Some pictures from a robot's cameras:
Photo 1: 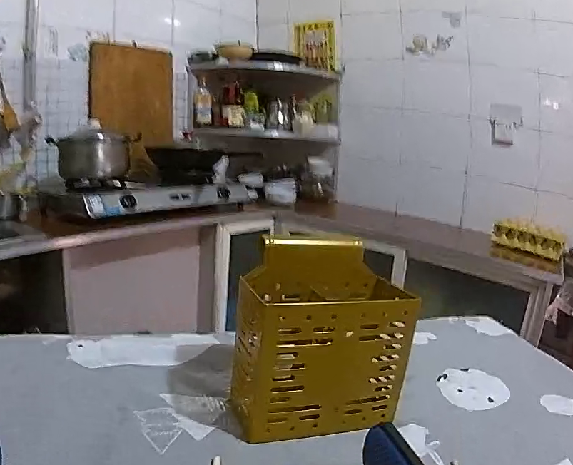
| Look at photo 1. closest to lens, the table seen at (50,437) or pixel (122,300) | table seen at (50,437) |
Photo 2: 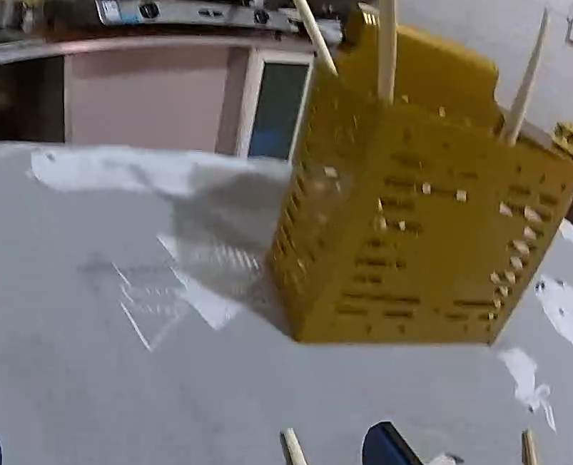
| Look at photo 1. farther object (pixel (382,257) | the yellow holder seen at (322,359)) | pixel (382,257) |
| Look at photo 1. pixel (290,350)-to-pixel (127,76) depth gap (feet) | 4.6 |
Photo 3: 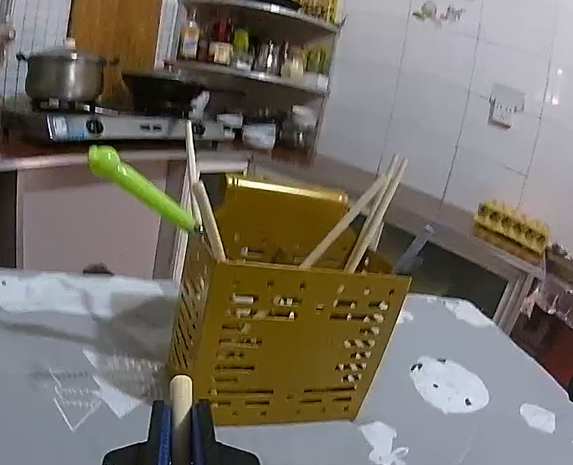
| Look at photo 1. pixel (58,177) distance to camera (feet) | 4.9 |
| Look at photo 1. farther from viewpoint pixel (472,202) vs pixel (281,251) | pixel (472,202) |
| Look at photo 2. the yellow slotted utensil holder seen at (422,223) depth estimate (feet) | 0.7 |
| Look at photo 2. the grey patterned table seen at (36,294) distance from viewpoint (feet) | 0.7 |
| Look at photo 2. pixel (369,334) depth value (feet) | 0.8 |
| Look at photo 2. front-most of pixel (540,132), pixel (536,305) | pixel (536,305) |
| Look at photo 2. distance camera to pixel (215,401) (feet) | 0.6 |
